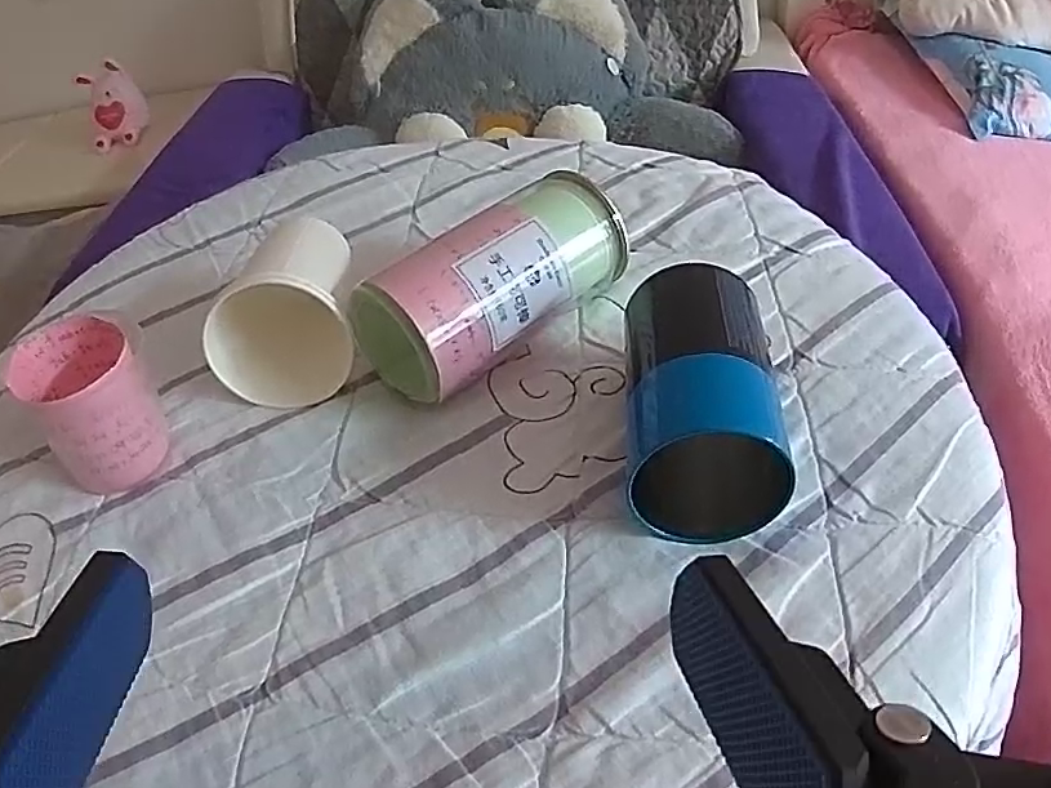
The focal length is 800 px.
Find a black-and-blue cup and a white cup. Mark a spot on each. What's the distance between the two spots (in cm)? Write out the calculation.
Black-and-blue cup: at (699, 404), depth ≈ 27.4 cm
White cup: at (280, 321), depth ≈ 37.9 cm
Difference across the image ≈ 17.0 cm
Depth difference = 37.9 - 27.4 = 10.5 cm
Distance = √(difference across the image² + depth difference²) = √(17.0² + 10.5²) = 20.0 cm
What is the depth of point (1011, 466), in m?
0.514
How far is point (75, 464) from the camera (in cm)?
35.0
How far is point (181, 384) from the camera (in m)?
0.416
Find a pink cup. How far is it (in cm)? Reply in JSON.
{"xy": [93, 397], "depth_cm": 32.5}
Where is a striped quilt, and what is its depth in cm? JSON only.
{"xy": [423, 637], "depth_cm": 28.6}
